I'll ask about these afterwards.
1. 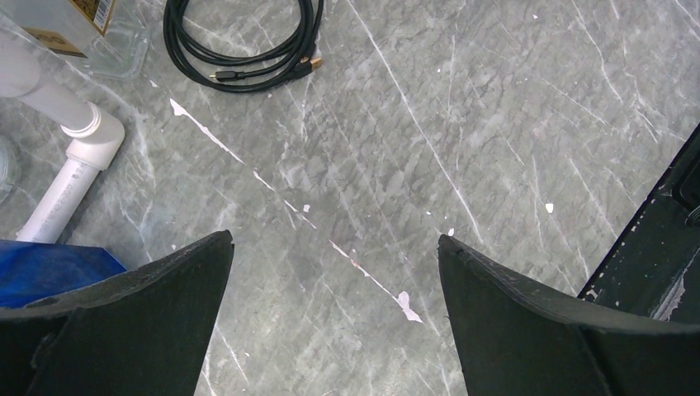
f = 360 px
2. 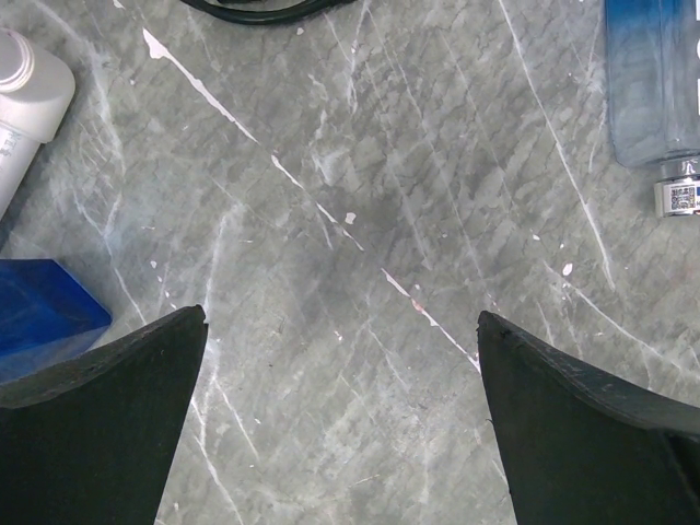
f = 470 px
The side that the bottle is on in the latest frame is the right.
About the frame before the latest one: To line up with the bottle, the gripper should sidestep left.
